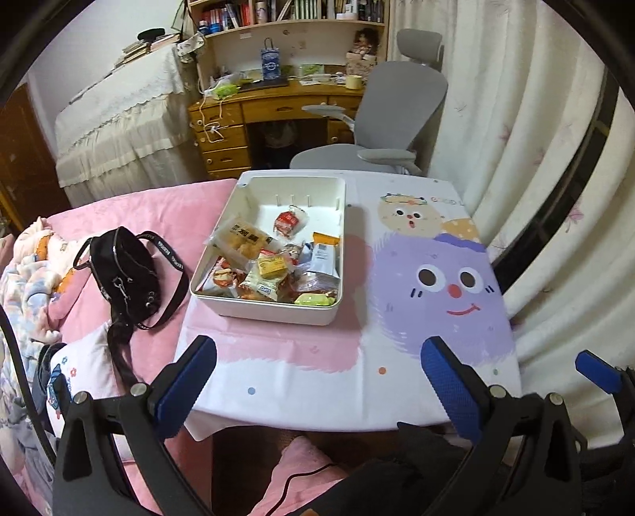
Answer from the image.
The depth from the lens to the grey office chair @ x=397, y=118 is 833 mm.
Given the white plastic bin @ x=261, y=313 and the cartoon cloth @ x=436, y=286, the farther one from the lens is the cartoon cloth.
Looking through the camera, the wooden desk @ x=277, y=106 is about 1145 mm away.
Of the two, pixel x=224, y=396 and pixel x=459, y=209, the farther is pixel x=459, y=209.
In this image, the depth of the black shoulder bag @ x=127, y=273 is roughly 488 mm.
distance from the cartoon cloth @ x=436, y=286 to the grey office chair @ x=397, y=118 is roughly 764 mm
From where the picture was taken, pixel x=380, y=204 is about 594 mm away.
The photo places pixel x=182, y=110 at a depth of 1147 mm.
